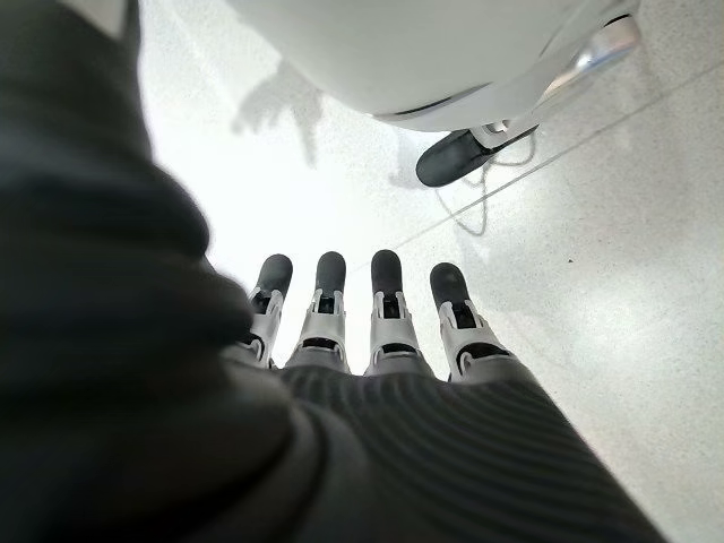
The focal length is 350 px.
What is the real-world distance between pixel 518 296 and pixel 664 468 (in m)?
0.353

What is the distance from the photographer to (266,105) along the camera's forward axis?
2.069 ft

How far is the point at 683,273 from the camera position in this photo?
0.477 meters

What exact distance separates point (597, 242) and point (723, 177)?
0.142 metres

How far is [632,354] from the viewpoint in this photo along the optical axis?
53.4 centimetres

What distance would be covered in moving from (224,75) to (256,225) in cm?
27.4

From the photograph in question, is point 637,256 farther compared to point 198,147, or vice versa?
point 198,147

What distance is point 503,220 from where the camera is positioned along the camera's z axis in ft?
1.775

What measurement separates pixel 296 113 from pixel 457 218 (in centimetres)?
32.5

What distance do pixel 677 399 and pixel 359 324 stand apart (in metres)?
0.489

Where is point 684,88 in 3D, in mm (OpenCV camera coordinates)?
(397, -185, 417)

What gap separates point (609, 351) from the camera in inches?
21.50

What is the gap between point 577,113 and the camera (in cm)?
46.6

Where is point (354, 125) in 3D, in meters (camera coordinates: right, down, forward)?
(0.028, -0.209, 0.595)

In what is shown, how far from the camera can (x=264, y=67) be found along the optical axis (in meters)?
0.610

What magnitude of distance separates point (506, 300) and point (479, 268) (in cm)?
6.6

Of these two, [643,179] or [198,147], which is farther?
[198,147]

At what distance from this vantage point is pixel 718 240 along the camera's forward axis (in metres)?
0.451

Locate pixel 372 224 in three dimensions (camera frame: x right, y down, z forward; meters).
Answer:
(0.062, -0.046, 0.628)

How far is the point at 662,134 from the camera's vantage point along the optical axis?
1.442ft

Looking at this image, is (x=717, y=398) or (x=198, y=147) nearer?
(x=717, y=398)
